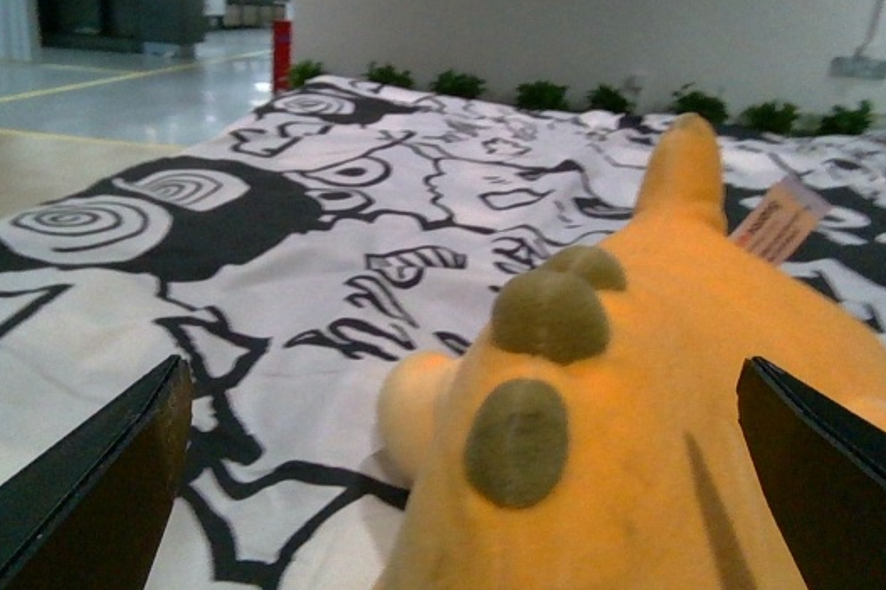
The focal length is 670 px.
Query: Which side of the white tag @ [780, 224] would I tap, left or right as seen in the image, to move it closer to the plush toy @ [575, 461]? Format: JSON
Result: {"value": "right"}
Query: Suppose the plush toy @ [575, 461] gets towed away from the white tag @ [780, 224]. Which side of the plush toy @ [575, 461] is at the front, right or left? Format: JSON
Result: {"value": "left"}
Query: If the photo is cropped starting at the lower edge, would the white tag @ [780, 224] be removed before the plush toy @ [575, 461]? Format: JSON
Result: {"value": "no"}
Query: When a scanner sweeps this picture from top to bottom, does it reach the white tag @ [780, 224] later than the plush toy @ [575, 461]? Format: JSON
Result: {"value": "no"}
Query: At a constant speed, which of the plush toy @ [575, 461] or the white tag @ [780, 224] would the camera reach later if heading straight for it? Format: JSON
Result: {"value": "the white tag"}
